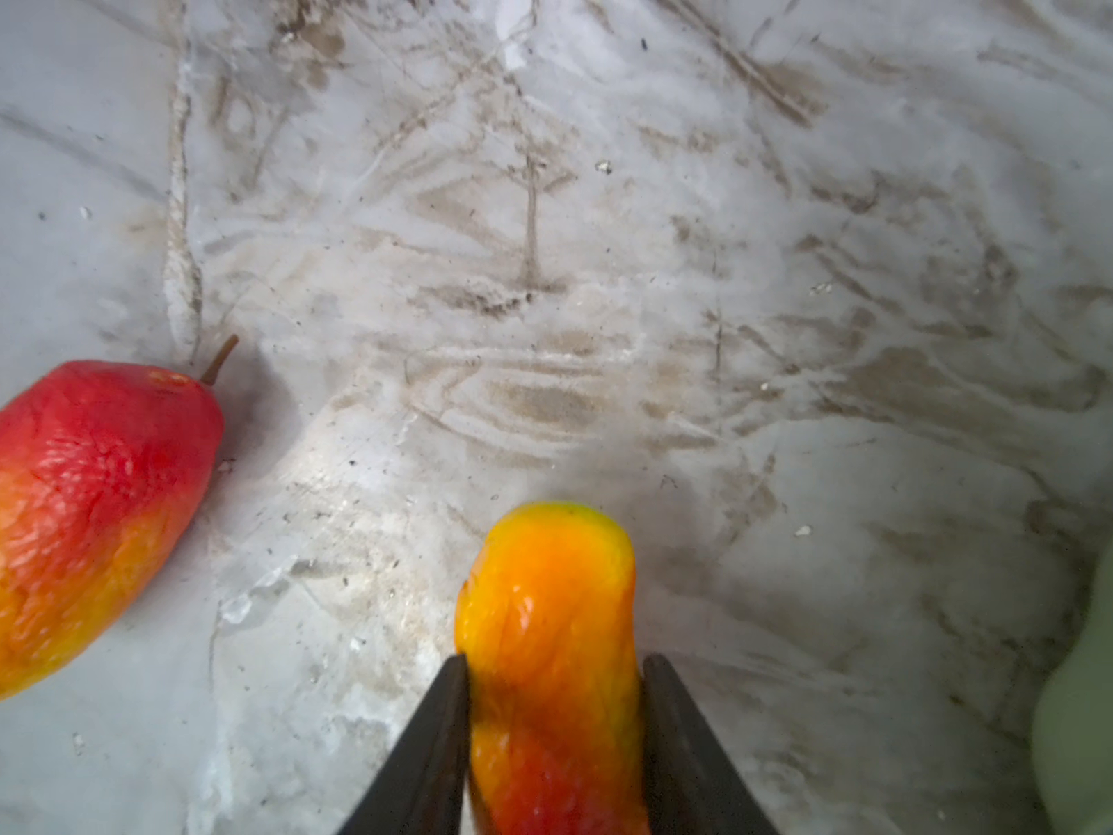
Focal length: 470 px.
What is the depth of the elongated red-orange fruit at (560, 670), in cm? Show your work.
True span ≈ 3.1 cm
Edges: (470, 676), (637, 666)
Span in the image = √((637 - 470)² + (676 - 666)²) = 167 px
Distance from the camera = focal length × true span / span in the image = 470 × 3.1 / 167 = 8.7 cm
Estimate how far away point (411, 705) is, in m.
0.12
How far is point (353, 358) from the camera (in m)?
0.12
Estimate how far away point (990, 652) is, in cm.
11.9
